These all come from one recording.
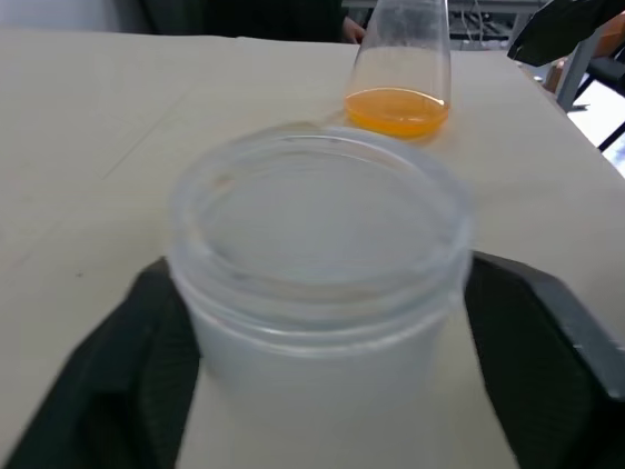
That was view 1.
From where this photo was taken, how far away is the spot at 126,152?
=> About 35.8 cm.
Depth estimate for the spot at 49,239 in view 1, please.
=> About 26.3 cm.
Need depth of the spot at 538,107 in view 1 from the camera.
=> About 48.4 cm.
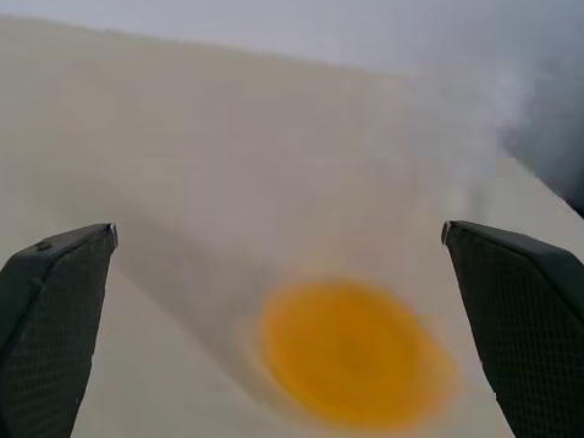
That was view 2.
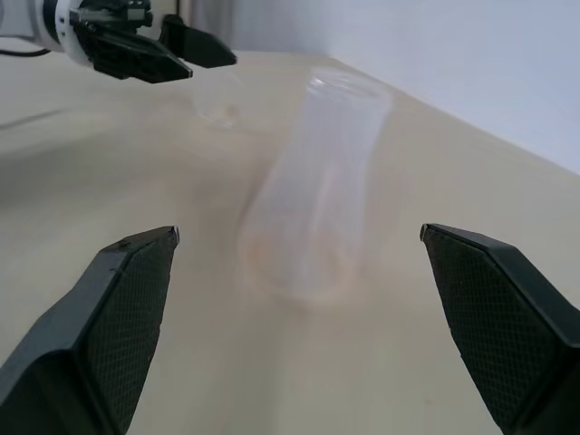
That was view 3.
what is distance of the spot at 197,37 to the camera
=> About 32.0 cm.
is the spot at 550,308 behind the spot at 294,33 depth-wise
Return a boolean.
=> False
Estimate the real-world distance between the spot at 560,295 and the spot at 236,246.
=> About 21.7 cm.
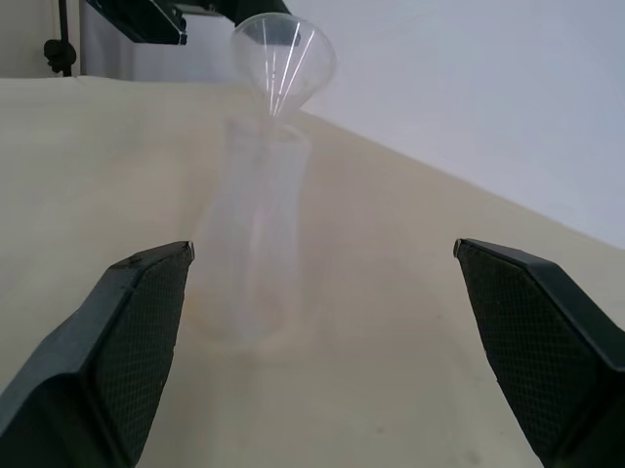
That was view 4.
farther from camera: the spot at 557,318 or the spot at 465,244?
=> The spot at 465,244.
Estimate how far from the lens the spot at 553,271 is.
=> About 7.2 cm.
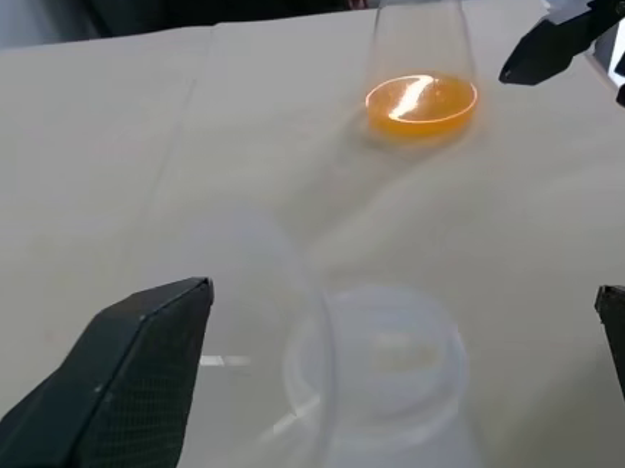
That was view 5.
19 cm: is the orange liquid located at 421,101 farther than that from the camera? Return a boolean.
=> True
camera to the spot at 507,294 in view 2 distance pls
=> About 8.1 cm.
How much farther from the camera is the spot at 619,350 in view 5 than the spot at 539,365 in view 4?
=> 2.3 cm.
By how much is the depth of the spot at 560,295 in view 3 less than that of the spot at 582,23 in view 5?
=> 18.5 cm.
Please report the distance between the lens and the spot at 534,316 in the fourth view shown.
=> About 6.9 cm.
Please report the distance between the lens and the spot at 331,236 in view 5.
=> About 38.9 cm.
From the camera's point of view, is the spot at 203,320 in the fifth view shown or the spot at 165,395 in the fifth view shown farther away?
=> The spot at 203,320 in the fifth view shown.
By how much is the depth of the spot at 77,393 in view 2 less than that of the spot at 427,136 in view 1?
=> 30.8 cm.
